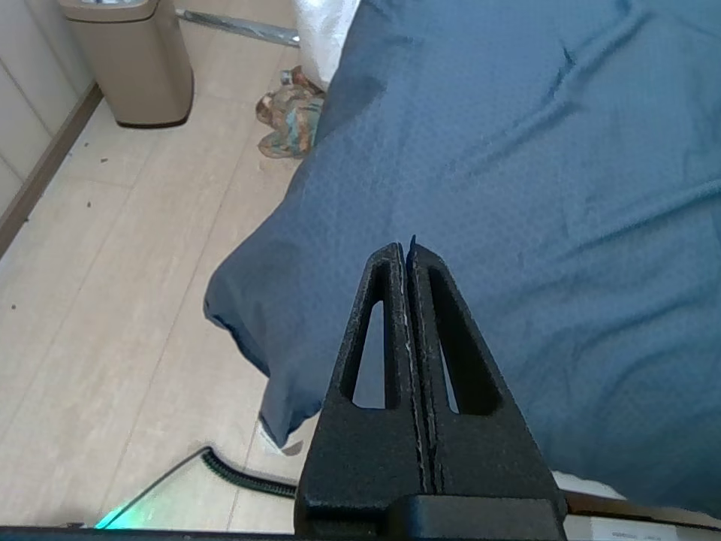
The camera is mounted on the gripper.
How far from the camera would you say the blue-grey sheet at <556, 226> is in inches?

14.2

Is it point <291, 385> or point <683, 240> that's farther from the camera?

point <291, 385>

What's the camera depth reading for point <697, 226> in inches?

14.3

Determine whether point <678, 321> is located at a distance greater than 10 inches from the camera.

yes

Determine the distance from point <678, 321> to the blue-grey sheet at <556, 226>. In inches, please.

4.4

